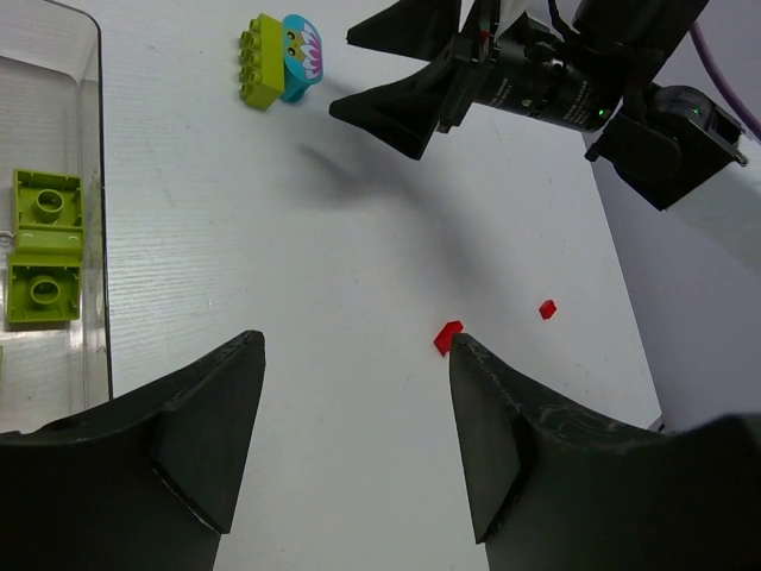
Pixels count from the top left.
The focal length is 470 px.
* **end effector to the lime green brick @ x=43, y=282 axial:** 0.07 meters
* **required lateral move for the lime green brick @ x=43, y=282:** Left
